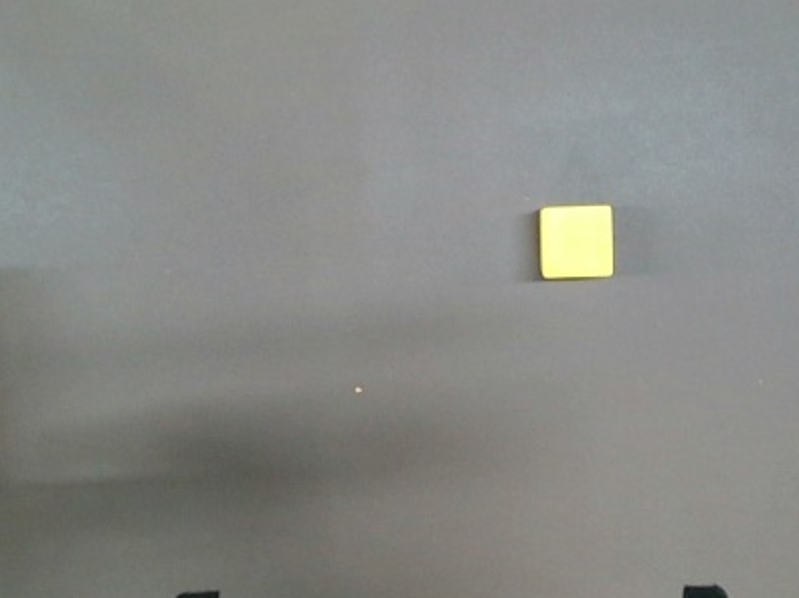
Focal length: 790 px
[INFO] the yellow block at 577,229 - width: 5 centimeters
